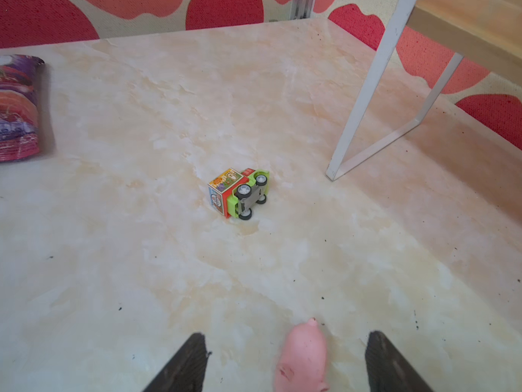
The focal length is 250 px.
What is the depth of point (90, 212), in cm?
21.6
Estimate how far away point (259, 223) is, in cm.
23.9
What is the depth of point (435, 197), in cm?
30.2
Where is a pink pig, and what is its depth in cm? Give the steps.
Pixel: (301, 385)
Edges: (275, 369), (325, 366)
Size in pixels = √((325 - 275)² + (369 - 366)²) = 50 px
Real size ≈ 3.4 cm
Distance from the camera = focal length · real size / size in pixels = 250 · 3.4 / 50 = 17.0 cm
